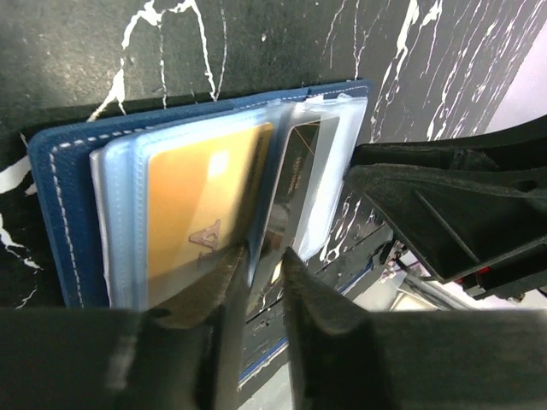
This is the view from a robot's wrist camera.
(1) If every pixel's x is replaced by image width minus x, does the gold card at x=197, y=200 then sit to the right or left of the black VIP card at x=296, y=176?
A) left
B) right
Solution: B
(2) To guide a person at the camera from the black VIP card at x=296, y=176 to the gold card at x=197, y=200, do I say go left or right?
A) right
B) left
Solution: B
